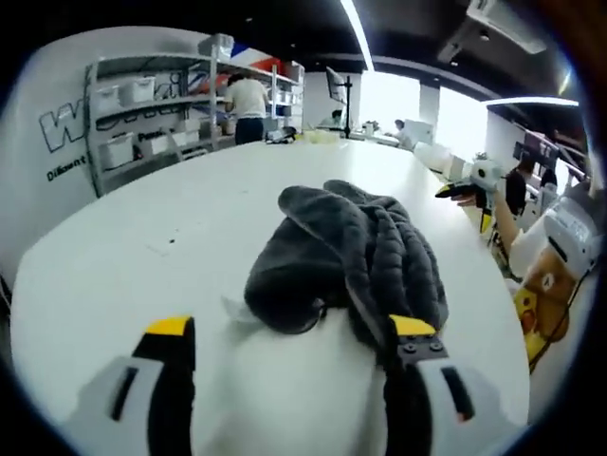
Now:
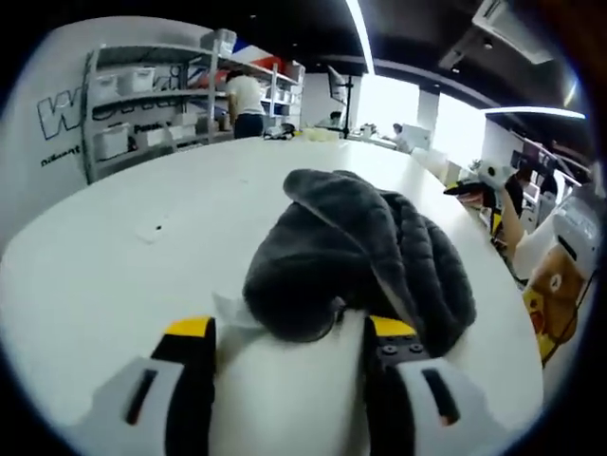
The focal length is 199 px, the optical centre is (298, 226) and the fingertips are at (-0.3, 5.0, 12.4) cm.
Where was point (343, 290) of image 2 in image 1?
[326, 292]
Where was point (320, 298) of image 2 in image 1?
[305, 299]
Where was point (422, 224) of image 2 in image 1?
[395, 236]
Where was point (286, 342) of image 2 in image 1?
[279, 334]
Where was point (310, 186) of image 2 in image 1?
[300, 202]
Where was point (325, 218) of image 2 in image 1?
[312, 232]
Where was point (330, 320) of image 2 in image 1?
[315, 316]
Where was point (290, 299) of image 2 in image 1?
[279, 299]
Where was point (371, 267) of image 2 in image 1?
[344, 276]
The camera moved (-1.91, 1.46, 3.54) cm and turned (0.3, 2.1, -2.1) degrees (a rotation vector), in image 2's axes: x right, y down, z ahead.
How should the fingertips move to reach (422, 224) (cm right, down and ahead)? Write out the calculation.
Match in image 1: (395, 236)
Lens distortion: too large to triangulate
Estimated depth ≈ 15.7 cm
Right of the camera ≈ 11.3 cm
Down from the camera ≈ -0.2 cm
From the fingertips = (right, down, depth) - fingertips = (11.3, -0.2, 15.7) - (-0.3, 5.0, 12.4) = (11.6, -5.2, 3.3) cm
If I closed now, would that point be between the fingertips? no
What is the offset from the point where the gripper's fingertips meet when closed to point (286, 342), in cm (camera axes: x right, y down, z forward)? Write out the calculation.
Match in image 1: (279, 334)
Lens distortion: too large to triangulate
Estimated depth ≈ 13.0 cm
Right of the camera ≈ -0.9 cm
Down from the camera ≈ 8.6 cm
From the fingertips = (right, down, depth) - fingertips = (-0.9, 8.6, 13.0) - (-0.3, 5.0, 12.4) = (-0.6, 3.6, 0.6) cm
If I closed now, would that point be between the fingertips? no
